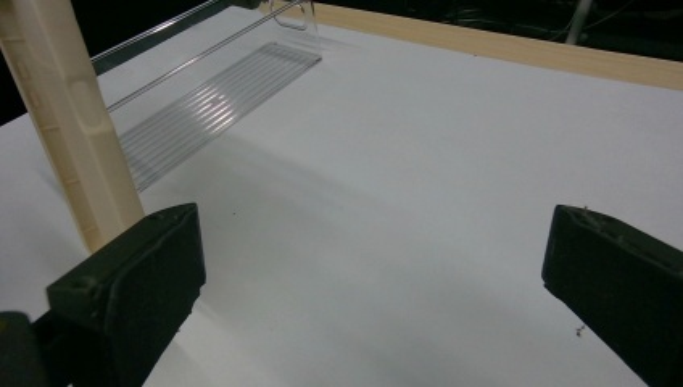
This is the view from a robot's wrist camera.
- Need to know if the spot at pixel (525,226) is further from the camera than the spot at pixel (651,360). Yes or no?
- Yes
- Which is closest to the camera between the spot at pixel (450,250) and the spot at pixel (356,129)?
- The spot at pixel (450,250)
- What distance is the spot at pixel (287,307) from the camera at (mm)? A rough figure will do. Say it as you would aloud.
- Two hundred eight millimetres
